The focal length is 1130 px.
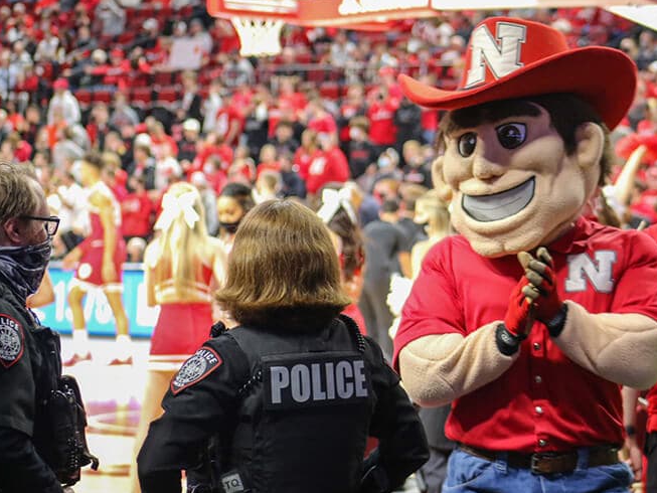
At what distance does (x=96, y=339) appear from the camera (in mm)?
11498

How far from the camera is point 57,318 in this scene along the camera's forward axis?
11891 mm

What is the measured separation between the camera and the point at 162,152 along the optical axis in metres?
15.6

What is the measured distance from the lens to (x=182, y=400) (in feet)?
8.14

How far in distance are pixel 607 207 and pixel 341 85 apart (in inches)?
519

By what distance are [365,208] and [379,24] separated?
183cm

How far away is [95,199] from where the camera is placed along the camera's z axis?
354 inches

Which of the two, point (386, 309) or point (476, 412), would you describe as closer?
point (476, 412)

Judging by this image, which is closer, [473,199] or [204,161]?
[473,199]

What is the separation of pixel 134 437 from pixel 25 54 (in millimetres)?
14991

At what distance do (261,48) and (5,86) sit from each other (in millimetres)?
9899

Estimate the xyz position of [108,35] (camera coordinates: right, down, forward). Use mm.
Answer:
(-4299, -4113, 22144)

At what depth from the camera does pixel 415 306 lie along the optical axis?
3.07 meters

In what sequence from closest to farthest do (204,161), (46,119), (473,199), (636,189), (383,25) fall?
(473,199), (636,189), (383,25), (204,161), (46,119)

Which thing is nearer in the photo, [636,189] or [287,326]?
[287,326]

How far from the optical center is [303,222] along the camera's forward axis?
2.64 meters

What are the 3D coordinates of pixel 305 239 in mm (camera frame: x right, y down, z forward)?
(-53, -15, 2619)

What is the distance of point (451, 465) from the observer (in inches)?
121

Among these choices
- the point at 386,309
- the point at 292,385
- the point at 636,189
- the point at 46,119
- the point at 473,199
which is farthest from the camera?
the point at 46,119

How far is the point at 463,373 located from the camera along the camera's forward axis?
9.40 ft

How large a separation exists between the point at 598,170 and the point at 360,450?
1.05 m

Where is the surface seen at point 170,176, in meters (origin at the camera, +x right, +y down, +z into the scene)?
(-2.00, -0.88, 14.36)

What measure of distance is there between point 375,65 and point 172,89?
12.8 ft
